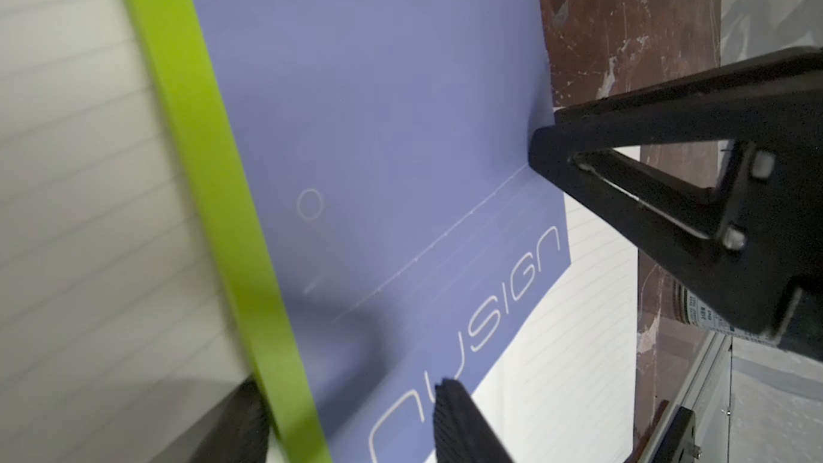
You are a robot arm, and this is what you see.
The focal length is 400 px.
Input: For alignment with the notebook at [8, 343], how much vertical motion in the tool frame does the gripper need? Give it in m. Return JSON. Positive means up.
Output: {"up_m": 0.036}
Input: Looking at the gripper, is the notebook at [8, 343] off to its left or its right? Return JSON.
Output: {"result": "left"}
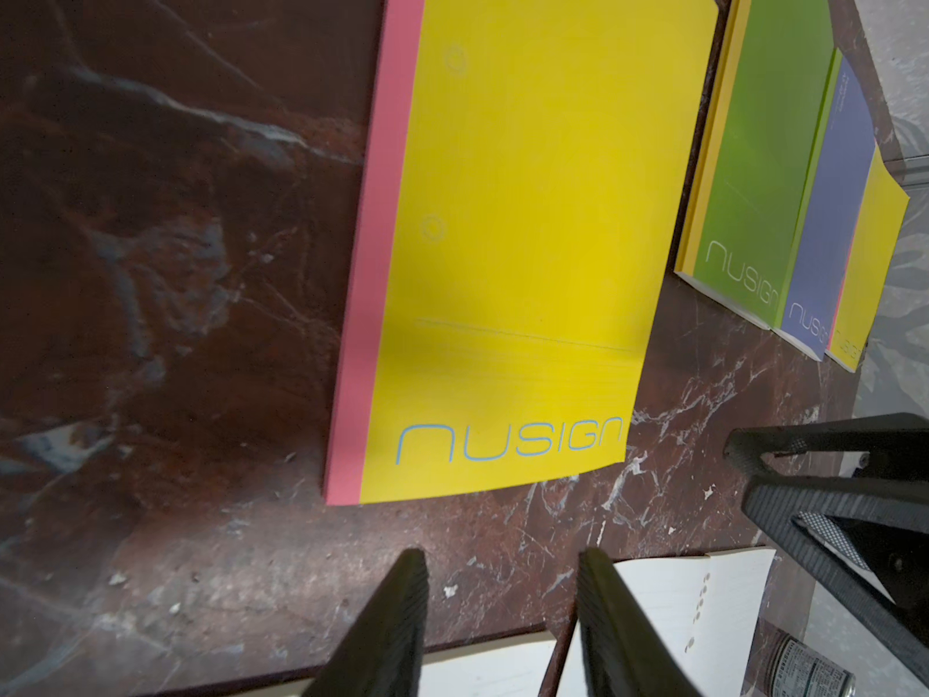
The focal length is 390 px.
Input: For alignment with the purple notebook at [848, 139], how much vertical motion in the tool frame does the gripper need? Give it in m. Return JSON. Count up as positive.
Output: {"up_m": 0.086}
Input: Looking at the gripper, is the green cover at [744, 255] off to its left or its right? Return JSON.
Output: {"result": "right"}
